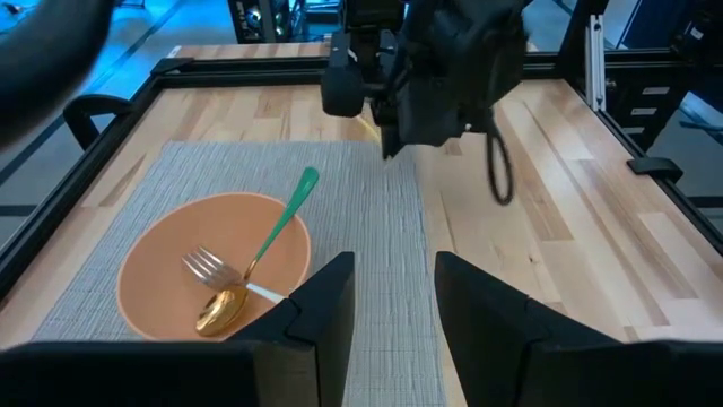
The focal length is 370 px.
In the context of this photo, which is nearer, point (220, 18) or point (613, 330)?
point (613, 330)

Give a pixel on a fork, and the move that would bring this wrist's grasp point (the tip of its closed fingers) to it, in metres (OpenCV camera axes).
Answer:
(203,268), offset (-0.155, 0.036, 0.221)

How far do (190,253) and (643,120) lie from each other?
82.0cm

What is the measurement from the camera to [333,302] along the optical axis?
0.238 ft

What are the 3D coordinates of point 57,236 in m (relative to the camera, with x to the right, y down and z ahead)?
(-0.342, 0.033, 0.403)

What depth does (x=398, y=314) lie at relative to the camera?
13.06 inches

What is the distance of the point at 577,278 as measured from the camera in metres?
0.36

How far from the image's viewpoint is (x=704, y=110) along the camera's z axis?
7.098 feet

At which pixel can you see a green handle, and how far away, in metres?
(277, 226), 0.322 metres

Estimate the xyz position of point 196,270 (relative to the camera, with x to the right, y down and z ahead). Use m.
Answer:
(-0.151, 0.057, 0.328)

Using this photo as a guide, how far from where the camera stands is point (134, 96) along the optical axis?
1.923 feet

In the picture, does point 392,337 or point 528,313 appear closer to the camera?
point 528,313

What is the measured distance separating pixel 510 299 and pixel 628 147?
1.849ft

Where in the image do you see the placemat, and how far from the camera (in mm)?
(373, 226), 409 mm

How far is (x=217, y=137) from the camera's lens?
53.7cm

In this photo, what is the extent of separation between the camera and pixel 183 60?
2.203ft

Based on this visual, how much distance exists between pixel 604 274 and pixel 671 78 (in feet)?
1.70

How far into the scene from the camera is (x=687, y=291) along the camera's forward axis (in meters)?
0.34

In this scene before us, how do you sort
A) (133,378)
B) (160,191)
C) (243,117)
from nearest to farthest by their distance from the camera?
(133,378) < (160,191) < (243,117)

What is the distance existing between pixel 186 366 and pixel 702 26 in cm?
91.3
